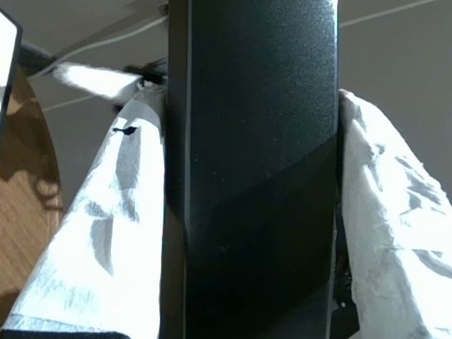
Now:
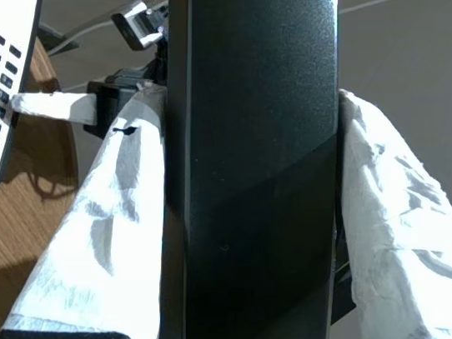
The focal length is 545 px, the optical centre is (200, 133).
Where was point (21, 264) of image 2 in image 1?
[2, 298]
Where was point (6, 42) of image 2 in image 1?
out of view
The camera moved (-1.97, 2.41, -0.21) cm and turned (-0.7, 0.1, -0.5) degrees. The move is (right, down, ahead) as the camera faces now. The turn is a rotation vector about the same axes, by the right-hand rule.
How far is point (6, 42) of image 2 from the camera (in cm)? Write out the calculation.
Match in image 1: out of view, so can't triangulate
Depth ≈ 49.6 cm
